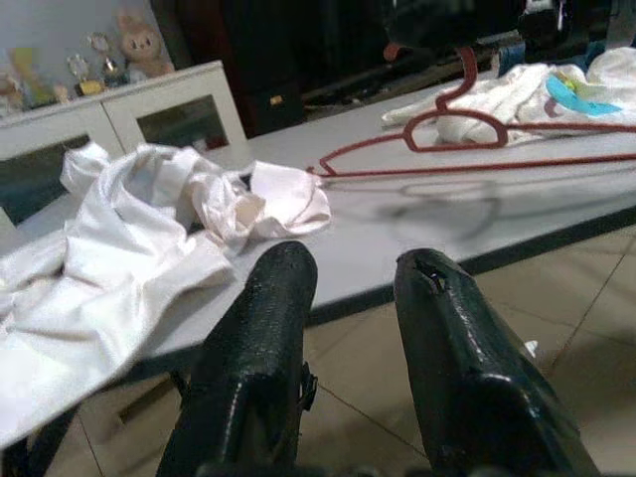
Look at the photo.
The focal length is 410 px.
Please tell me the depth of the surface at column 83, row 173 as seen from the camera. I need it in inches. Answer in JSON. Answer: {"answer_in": 16.7}
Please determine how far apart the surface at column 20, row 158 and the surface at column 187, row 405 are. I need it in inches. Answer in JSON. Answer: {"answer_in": 46.6}
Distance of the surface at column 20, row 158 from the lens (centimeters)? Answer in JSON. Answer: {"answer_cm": 97.8}
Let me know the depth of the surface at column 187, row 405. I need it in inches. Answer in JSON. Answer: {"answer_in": 2.3}
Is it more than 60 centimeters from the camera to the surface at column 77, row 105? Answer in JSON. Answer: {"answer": true}
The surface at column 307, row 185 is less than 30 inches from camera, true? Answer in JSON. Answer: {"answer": true}
